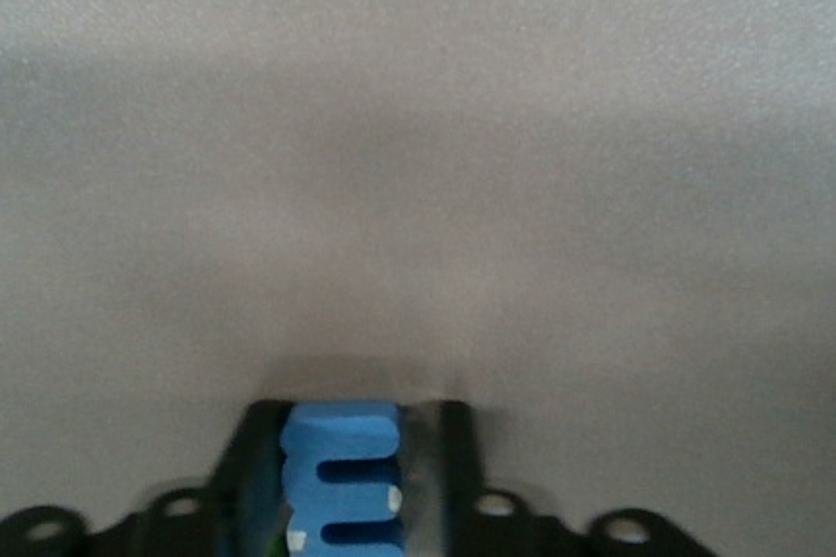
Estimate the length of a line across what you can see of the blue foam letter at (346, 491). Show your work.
Real size ≈ 2.3 cm
Endpoints: (284, 494), (400, 490)
Apparent size = √((400 − 284)² + (494 − 490)²) = 116 px
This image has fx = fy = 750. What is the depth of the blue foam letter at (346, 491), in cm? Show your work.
Depth = focal length × real size / apparent size = 750 × 2.3 / 116 = 14.9 cm
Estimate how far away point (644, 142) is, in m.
0.144
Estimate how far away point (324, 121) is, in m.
0.143
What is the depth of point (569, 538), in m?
0.117
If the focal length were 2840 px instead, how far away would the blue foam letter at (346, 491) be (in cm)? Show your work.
Depth = focal length × real size / apparent size = 2840 × 2.3 / 116 = 56.3 cm
